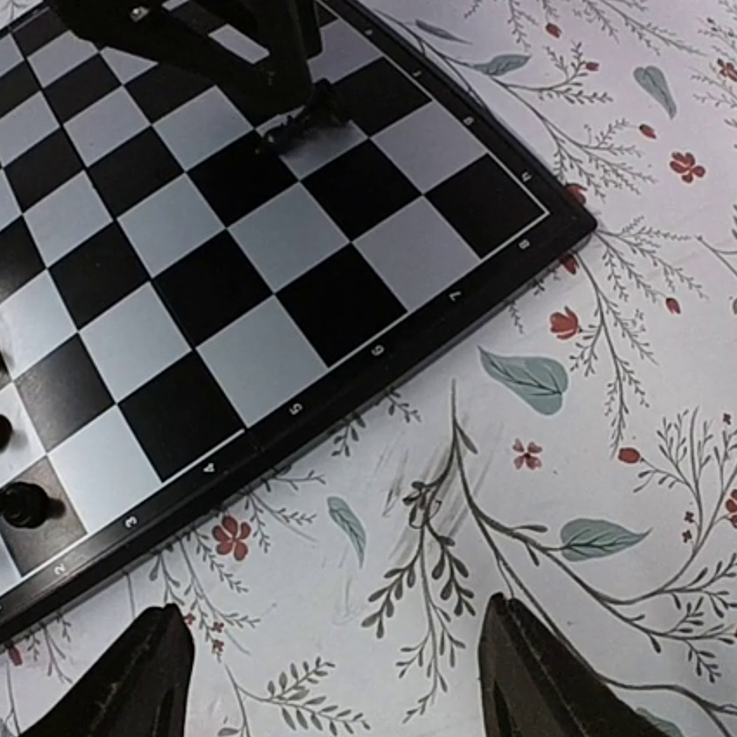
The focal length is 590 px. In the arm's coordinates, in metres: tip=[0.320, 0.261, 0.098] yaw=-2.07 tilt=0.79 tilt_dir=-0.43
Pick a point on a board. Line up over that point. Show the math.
Board: at (195, 295)
Going straight down, the gripper lands at: (352, 587)
Error right in the picture ≈ -0.050 m
Error up in the picture ≈ 0.097 m
Picture right, in the arm's axes = (cos(yaw), sin(yaw)) = (cos(-2.07), sin(-2.07)) = (-0.479, -0.878)
Picture up, in the arm's axes = (-sin(yaw), cos(yaw)) = (0.878, -0.479)
Move = error right × picture right + error up × picture up = -0.050 × (-0.479, -0.878) + 0.097 × (0.878, -0.479) = (0.109, -0.003) m
Target = tip + move = (0.320, 0.261) + (0.109, -0.003) = (0.429, 0.258) m
Distance to move = √(0.109² + (-0.003)²) = 0.109 m
Already lined up (within 0.02 m)? 0.109 ≥ 0.02, so no
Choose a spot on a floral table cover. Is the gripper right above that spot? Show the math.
Floral table cover: at (635, 456)
Going straight down, the gripper lands at: (352, 587)
Error right in the picture ≈ 0.100 m
Error up in the picture ≈ 0.036 m
Picture right, in the arm's axes = (cos(yaw), sin(yaw)) = (cos(-2.07), sin(-2.07)) = (-0.479, -0.878)
Picture up, in the arm's axes = (-sin(yaw), cos(yaw)) = (0.878, -0.479)
Move = error right × picture right + error up × picture up = 0.100 × (-0.479, -0.878) + 0.036 × (0.878, -0.479) = (-0.016, -0.105) m
Target = tip + move = (0.320, 0.261) + (-0.016, -0.105) = (0.304, 0.156) m
Distance to move = √((-0.016)² + (-0.105)²) = 0.106 m
Lined up (within 0.02 m)? 0.106 ≥ 0.02, so no
